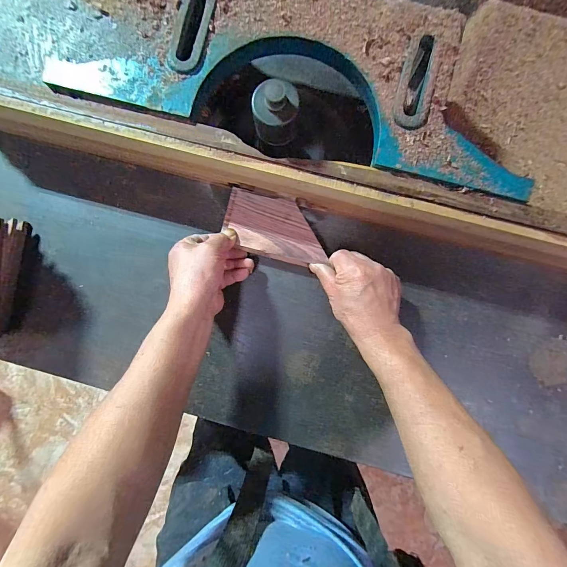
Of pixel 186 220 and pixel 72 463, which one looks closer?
pixel 72 463

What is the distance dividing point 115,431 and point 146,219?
0.291m

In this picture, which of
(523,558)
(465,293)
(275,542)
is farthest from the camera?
(465,293)

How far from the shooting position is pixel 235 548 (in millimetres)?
310

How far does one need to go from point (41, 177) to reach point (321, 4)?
1.386 ft

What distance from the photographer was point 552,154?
0.434 m

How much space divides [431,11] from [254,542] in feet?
1.910

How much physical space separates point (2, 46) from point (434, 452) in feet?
2.479

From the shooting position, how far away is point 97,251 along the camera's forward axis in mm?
442

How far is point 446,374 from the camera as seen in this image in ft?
1.406

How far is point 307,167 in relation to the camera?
335 mm

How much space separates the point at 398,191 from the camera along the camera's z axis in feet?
1.089

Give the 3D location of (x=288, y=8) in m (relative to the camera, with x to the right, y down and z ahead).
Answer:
(0.006, -0.291, 0.332)

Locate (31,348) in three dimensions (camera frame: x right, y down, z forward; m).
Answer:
(-0.351, 0.091, 0.437)

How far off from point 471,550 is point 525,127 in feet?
1.650

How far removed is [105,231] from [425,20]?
18.13 inches

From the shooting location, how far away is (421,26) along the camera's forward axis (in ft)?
1.065

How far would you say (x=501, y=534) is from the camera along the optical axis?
24.0 centimetres

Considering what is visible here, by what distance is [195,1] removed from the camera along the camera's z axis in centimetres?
33.3

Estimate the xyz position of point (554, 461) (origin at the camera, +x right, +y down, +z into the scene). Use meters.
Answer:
(0.363, 0.239, 0.421)

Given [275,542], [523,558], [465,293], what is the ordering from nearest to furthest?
[523,558] → [275,542] → [465,293]

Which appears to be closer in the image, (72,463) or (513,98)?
(72,463)
